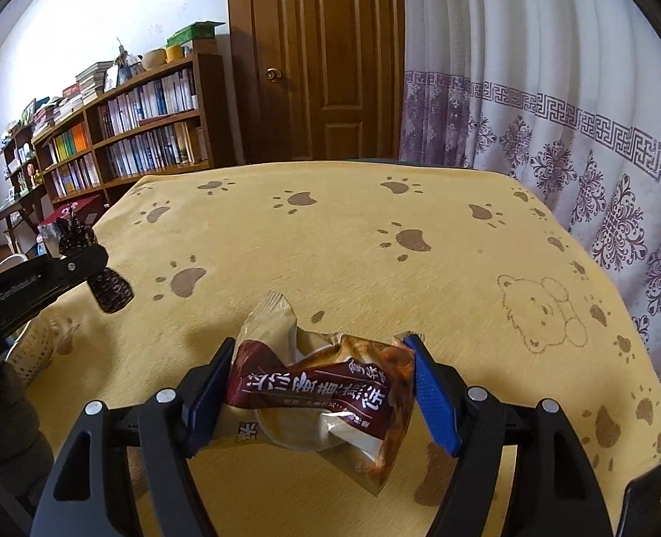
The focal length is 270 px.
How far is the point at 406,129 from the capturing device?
37.91 inches

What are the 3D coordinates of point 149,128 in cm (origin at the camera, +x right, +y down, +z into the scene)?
(-87.7, -68.7, 98.5)

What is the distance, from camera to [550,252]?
287mm

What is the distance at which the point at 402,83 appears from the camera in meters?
1.033

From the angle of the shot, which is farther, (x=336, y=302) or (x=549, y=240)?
(x=549, y=240)

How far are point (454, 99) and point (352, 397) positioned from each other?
969 mm

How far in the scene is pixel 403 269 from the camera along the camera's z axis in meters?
0.271

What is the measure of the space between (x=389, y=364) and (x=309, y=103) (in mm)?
1332

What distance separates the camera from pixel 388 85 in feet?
3.446

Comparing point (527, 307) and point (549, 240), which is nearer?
point (527, 307)

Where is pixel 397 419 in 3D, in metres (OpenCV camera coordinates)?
(0.023, 0.052, 0.082)

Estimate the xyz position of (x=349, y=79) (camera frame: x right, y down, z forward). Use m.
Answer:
(0.096, -0.876, 1.046)

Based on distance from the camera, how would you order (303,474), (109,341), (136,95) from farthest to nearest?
1. (136,95)
2. (109,341)
3. (303,474)

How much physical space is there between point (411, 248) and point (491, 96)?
0.551m

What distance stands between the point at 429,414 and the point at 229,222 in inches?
13.13

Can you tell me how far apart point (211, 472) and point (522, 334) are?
0.271 metres

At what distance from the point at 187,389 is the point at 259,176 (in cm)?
43.8

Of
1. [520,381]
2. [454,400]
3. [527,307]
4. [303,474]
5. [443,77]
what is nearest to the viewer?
[454,400]

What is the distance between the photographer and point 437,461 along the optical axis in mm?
129

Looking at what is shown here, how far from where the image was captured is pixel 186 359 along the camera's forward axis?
19.3cm

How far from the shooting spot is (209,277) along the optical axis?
0.876ft

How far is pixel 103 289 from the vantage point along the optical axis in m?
0.146

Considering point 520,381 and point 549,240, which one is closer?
point 520,381
